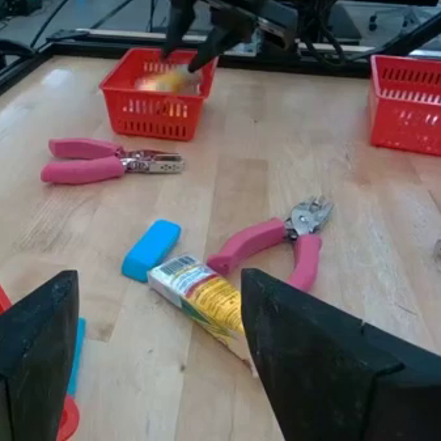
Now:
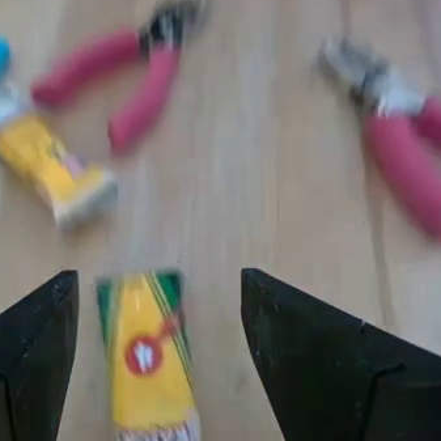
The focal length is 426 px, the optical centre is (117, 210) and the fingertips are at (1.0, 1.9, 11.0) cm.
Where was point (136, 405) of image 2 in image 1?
out of view
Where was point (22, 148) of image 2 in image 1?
[221, 301]
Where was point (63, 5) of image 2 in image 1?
[211, 200]
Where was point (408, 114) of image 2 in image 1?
out of view
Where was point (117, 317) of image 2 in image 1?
out of view
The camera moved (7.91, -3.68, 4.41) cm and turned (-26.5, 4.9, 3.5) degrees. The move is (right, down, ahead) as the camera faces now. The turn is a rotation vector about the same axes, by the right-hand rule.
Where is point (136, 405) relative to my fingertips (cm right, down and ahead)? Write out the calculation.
Same point in image 1: out of view, so can't triangulate
Estimated depth: about 14.9 cm
Right of the camera = (x - centre x) * depth / focal length = (136 - 117) * 14.9 / 426 = 0.7 cm
Down from the camera = (y - centre y) * depth / focal length = (405 - 210) * 14.9 / 426 = 6.8 cm
Offset = (right, down, depth) - fingertips = (0.7, 6.8, 14.9) - (1.0, 1.9, 11.0) = (-0.3, 4.9, 3.9) cm
Between the fingers? no
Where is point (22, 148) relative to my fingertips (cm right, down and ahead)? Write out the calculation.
Same point in image 1: (221, 301)
Lens distortion: small
Without the rotation = (221, 301) rotated by (26.5, -4.9, -3.5) degrees = (183, 95)
Disparity in x = 183 - 22 = 161 px
Pixels from centre = 183 - 117 = 66 px
Depth = (focal length * move right - pixels from centre * move ahead) / disparity = (426 * 7.91 - 66 * 4.41) / 161 = (3369.66 - 291.06) / 161 = 3078.6 / 161 = 19.1 cm
Right of the camera = (x - centre x) * depth / focal length = (22 - 117) * 19.1 / 426 = -4.3 cm
Down from the camera = (y - centre y) * depth / focal length = (148 - 210) * 19.1 / 426 = -2.8 cm
Offset = (right, down, depth) - fingertips = (-4.3, -2.8, 19.1) - (1.0, 1.9, 11.0) = (-5.3, -4.7, 8.1) cm
Between the fingers? no
